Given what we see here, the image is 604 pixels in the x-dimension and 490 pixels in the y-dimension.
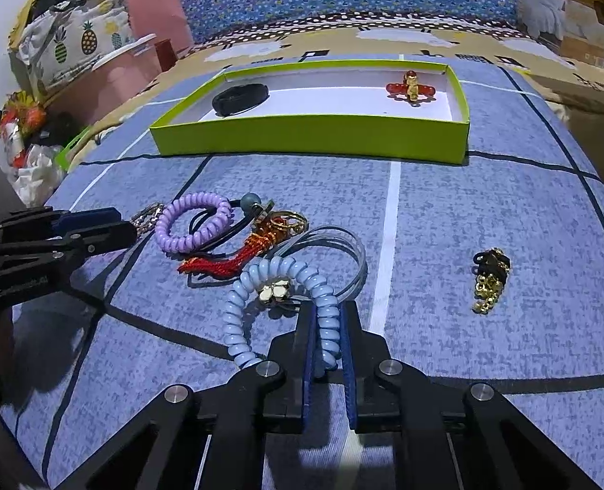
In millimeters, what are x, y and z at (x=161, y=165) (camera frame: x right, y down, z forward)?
(-136, -74, 256)

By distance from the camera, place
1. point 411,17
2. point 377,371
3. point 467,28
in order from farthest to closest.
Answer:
point 411,17 > point 467,28 > point 377,371

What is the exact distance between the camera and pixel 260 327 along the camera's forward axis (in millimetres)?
132

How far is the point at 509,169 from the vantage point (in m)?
0.168

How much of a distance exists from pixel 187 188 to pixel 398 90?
21.6 cm

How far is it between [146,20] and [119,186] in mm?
1649

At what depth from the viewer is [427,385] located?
66 mm

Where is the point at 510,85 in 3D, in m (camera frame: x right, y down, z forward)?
(0.259, -0.200, 0.264)

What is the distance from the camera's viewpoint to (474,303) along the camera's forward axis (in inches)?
4.64

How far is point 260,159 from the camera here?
0.223 metres

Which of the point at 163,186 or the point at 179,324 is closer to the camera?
the point at 179,324

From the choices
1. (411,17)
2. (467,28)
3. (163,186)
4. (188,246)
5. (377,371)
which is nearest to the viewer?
(377,371)

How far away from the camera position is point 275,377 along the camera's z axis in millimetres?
75

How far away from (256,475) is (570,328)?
5.70 inches

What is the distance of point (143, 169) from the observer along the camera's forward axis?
10.28 inches

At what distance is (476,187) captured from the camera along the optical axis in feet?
0.536

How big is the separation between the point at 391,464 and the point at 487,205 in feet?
0.489

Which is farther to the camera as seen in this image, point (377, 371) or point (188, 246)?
point (188, 246)

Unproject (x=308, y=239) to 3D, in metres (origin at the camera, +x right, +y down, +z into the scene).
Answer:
(0.003, -0.003, 0.162)

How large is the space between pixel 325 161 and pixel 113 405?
0.669ft

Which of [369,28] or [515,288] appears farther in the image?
[369,28]

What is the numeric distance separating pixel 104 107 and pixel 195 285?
119.7cm

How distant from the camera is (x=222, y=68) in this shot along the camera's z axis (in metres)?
0.743
